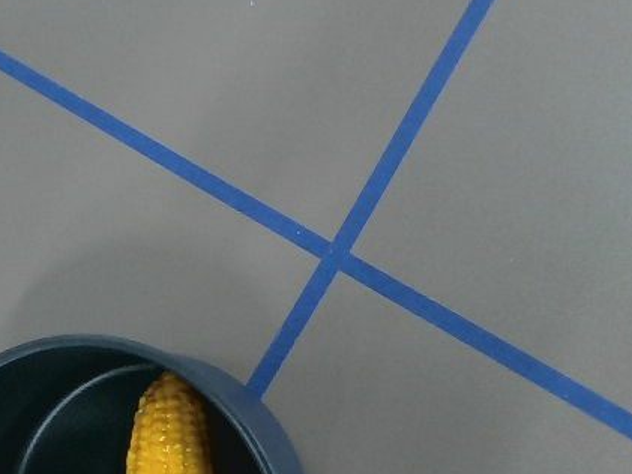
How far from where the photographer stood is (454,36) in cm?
36.1

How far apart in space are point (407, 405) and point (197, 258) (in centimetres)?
12.7

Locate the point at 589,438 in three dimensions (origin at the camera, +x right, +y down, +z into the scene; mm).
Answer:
(121, 90, 320)

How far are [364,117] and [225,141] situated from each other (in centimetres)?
7.4

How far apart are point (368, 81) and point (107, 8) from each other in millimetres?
160

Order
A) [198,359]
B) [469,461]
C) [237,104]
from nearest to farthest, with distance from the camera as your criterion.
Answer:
1. [469,461]
2. [198,359]
3. [237,104]

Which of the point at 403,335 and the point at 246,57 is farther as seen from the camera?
the point at 246,57

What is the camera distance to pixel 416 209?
34.8cm

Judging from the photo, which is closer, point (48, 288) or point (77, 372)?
point (77, 372)

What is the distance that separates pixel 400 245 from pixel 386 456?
10.0 centimetres

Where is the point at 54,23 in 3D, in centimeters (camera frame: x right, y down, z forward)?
(-15.4, -12.6, 39.5)

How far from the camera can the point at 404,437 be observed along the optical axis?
33.0cm

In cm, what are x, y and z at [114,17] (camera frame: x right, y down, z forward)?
(-11.6, -12.7, 39.0)

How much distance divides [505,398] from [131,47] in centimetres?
27.0

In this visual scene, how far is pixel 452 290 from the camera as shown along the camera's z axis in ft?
1.112

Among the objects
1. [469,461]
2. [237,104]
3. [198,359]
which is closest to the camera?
[469,461]

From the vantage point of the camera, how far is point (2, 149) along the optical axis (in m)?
0.384

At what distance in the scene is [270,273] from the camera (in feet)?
1.153

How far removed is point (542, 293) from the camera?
33.4 centimetres

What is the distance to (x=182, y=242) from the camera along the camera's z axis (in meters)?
0.361

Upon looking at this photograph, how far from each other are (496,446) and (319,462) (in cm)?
8.1

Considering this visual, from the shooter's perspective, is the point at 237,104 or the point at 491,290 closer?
the point at 491,290

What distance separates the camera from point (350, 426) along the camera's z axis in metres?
0.334
